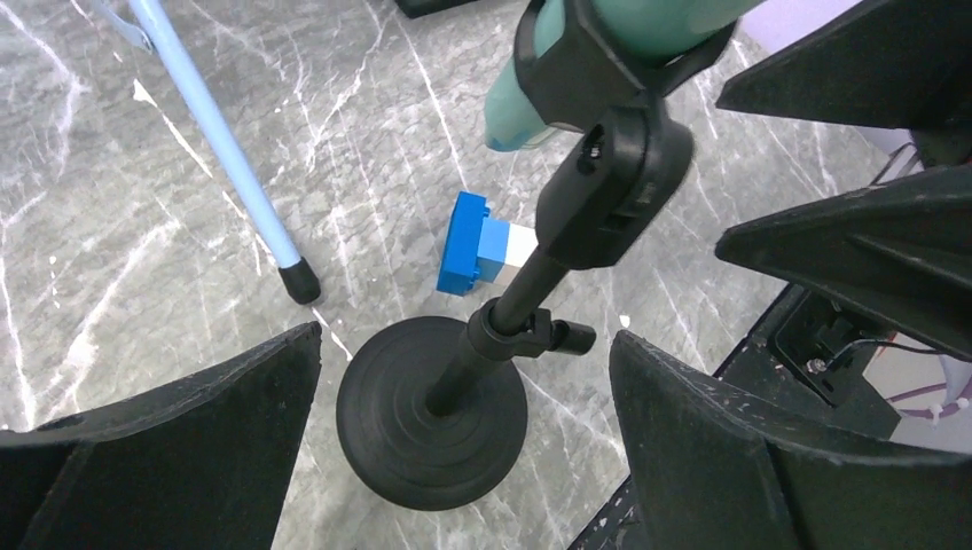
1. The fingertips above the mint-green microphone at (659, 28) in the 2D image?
nope
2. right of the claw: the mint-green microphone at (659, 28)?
yep
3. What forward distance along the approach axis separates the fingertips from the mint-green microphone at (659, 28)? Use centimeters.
1.6 centimetres
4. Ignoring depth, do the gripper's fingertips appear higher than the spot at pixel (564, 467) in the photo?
yep
